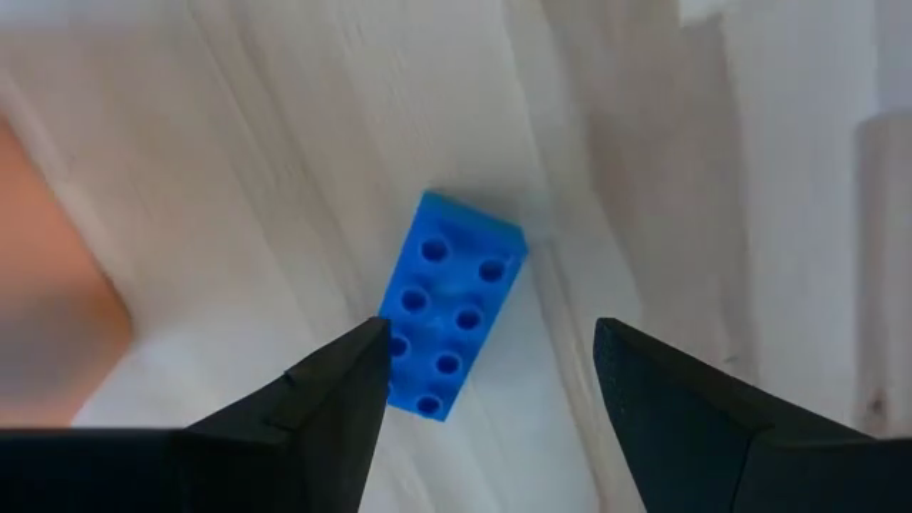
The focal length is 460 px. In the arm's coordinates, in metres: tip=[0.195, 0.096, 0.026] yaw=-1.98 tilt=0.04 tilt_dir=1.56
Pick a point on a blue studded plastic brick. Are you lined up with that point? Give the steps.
Blue studded plastic brick: at (463, 248)
Where the gripper would land: (497, 289)
Gap right in the picture ≈ -0.010 m
Gap up in the picture ≈ 0.012 m
Picture right, in the arm's axes = (cos(yaw), sin(yaw)) = (cos(-1.98), sin(-1.98)) = (-0.398, -0.917)
Picture up, in the arm's axes = (-sin(yaw), cos(yaw)) = (0.917, -0.398)
Move = gap right · picture right + gap up · picture up = -0.010 · (-0.398, -0.917) + 0.012 · (0.917, -0.398) = (0.015, 0.004) m
New position = tip + move = (0.195, 0.096) + (0.015, 0.004) = (0.210, 0.100) m
Length of the move = √(0.015² + 0.004²) = 0.016 m
Lined up (within 0.02 m)? 0.016 < 0.02, so yes
